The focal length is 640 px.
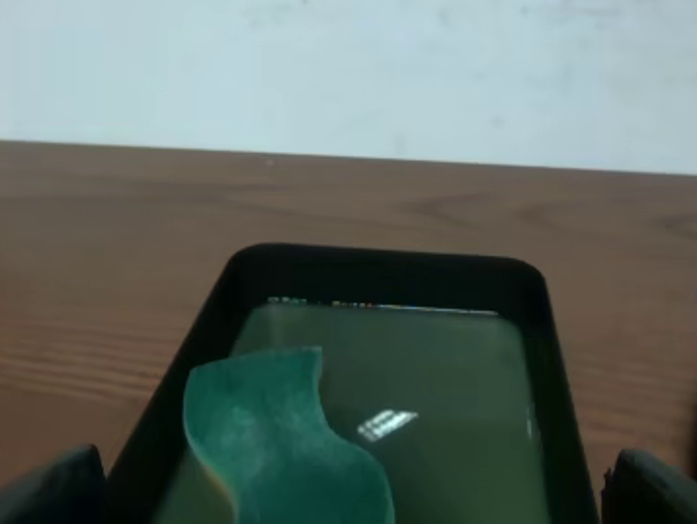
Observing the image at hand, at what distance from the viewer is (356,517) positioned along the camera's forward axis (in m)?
0.24

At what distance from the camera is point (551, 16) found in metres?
0.51

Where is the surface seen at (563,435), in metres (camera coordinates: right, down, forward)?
(0.096, 0.077, 0.283)

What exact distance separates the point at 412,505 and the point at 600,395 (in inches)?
5.00

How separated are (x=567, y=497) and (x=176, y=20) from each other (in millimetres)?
490

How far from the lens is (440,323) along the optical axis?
0.39m

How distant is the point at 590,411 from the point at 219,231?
0.30m

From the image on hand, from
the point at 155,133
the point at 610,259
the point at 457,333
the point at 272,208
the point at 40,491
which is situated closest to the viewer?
the point at 40,491

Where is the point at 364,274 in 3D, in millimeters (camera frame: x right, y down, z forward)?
(10, 8, 394)

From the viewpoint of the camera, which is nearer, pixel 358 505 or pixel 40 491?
pixel 40 491

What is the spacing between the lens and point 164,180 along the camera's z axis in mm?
576

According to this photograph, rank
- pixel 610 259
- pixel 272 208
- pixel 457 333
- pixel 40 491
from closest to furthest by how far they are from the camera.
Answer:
pixel 40 491
pixel 457 333
pixel 610 259
pixel 272 208

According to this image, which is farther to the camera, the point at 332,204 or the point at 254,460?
the point at 332,204

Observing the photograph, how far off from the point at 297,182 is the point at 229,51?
131 millimetres

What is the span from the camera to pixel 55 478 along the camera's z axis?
0.08 m

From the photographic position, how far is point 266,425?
0.918 ft

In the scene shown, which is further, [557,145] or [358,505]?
[557,145]

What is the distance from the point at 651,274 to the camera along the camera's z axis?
438 mm

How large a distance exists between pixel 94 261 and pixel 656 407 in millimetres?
378

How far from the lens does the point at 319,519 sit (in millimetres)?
241

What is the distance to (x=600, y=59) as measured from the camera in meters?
0.53

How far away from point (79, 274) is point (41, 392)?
0.12m

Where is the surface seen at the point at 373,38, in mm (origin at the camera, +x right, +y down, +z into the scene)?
(22, -191, 539)
